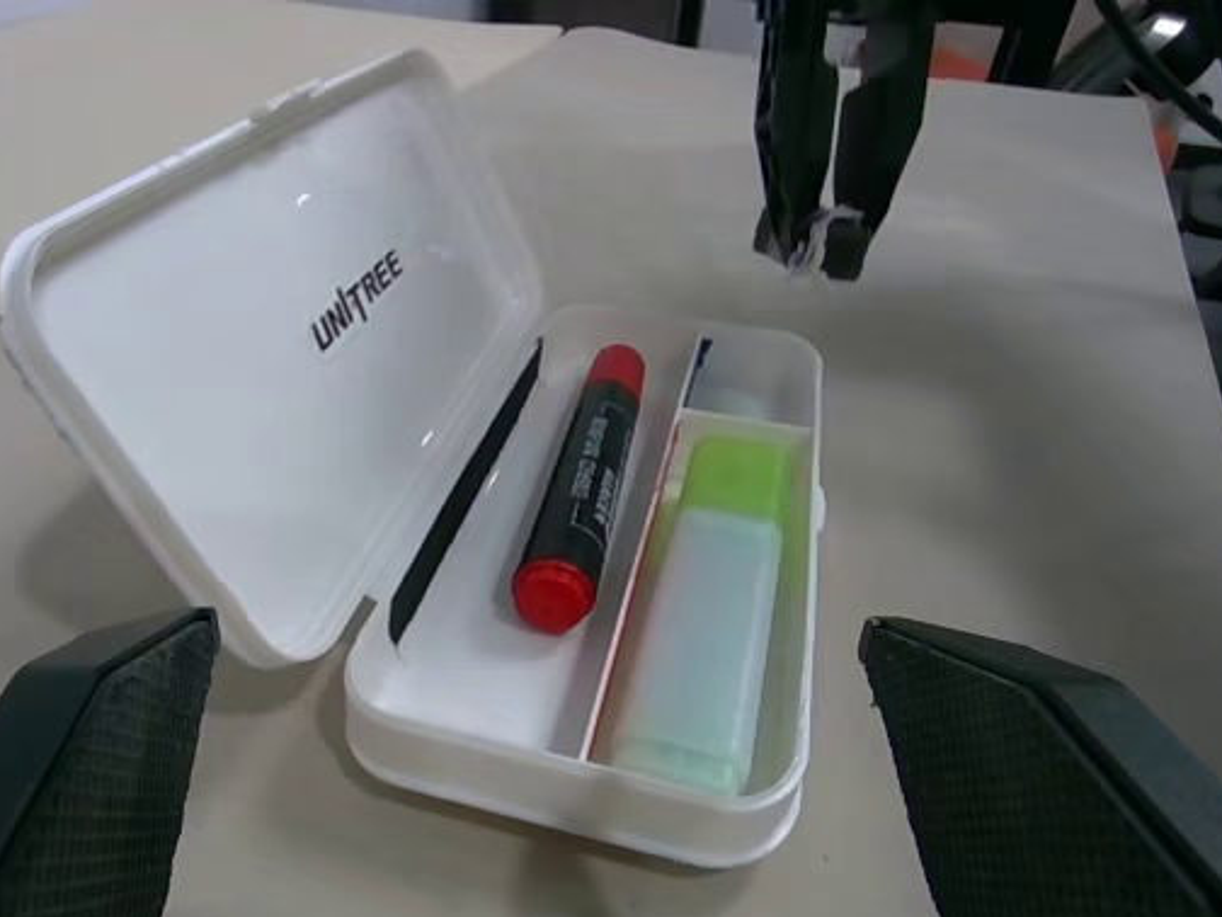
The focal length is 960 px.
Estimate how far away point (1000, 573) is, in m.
0.240
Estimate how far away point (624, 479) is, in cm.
26.4
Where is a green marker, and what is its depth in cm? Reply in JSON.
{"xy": [714, 583], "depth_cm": 21.1}
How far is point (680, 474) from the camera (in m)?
0.258
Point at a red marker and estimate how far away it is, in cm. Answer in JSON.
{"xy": [573, 483], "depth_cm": 23.2}
